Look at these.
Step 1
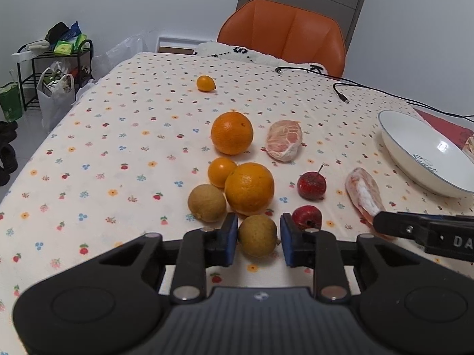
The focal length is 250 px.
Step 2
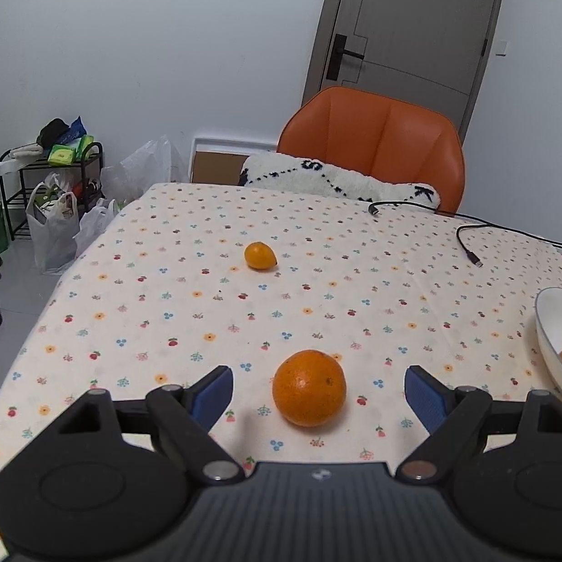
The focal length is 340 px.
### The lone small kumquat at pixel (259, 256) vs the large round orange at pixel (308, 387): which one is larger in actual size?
The large round orange.

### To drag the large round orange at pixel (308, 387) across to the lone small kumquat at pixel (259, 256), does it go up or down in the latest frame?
Up.

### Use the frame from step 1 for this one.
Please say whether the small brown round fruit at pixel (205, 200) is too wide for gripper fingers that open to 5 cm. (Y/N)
N.

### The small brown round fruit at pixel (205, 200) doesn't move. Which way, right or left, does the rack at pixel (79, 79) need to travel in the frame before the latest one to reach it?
Right.

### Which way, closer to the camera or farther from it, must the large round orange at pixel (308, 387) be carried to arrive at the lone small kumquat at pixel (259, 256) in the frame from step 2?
Farther.

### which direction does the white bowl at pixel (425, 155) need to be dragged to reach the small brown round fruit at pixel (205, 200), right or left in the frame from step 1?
Left.

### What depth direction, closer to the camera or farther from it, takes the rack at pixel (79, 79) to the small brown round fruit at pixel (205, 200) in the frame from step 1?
Closer.

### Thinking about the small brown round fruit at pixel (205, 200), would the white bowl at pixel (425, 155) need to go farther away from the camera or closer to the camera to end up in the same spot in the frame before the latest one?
Closer.

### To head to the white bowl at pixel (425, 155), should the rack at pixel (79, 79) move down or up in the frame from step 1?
Down.

